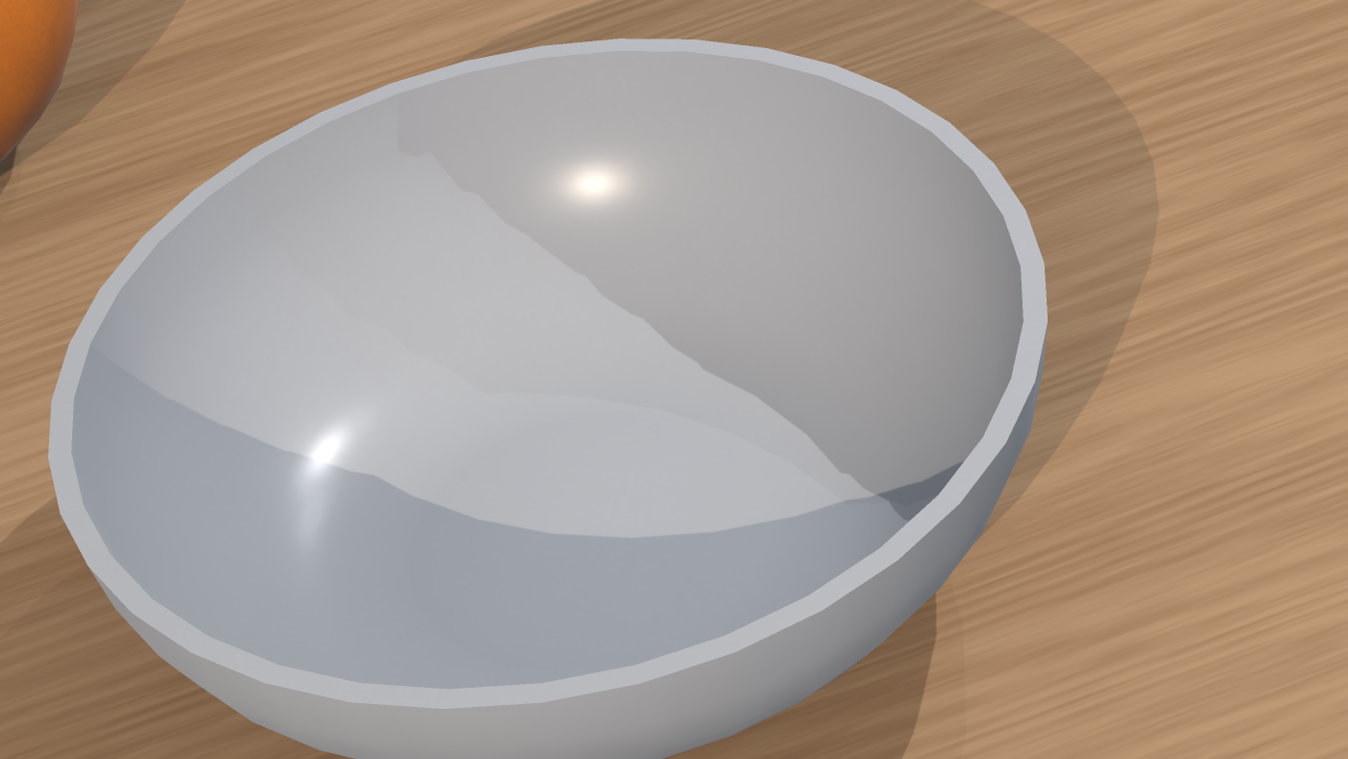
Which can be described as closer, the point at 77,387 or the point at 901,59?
the point at 77,387

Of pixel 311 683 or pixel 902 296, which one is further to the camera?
pixel 902 296

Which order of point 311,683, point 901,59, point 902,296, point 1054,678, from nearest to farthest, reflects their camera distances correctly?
point 311,683
point 1054,678
point 902,296
point 901,59

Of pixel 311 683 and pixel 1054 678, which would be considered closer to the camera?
pixel 311 683

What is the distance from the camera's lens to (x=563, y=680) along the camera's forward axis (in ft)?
1.112

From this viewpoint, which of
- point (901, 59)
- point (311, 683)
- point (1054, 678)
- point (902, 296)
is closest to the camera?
point (311, 683)

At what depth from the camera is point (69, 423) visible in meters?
0.386

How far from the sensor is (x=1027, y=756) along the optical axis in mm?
373

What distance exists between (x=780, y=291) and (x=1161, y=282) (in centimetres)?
5.6

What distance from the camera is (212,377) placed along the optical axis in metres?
0.419

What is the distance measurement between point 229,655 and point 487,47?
7.17 inches

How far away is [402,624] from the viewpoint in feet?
1.317

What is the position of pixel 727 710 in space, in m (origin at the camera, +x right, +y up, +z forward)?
(0.006, -0.038, 0.347)

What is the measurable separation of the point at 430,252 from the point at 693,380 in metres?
0.043

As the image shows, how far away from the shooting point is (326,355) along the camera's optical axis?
430 millimetres

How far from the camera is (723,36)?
0.500 m

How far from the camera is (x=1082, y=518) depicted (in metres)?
0.403

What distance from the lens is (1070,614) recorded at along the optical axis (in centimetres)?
39.0

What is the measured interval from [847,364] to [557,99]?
5.8cm

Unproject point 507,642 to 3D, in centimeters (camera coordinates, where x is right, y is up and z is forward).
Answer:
(-2.2, -3.5, 39.6)

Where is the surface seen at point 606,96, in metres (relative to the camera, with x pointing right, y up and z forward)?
(-0.010, 0.041, 0.435)

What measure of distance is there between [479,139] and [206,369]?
2.09 inches
